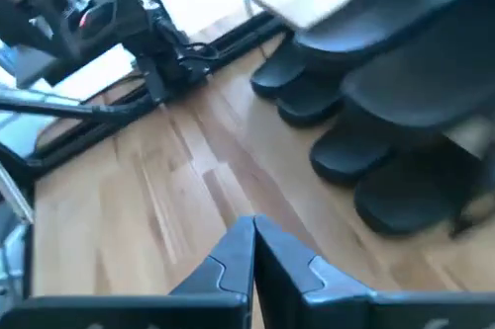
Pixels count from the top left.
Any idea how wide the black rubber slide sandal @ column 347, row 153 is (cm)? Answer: 7.8cm
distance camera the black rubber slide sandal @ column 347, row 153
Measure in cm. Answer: 39.3cm
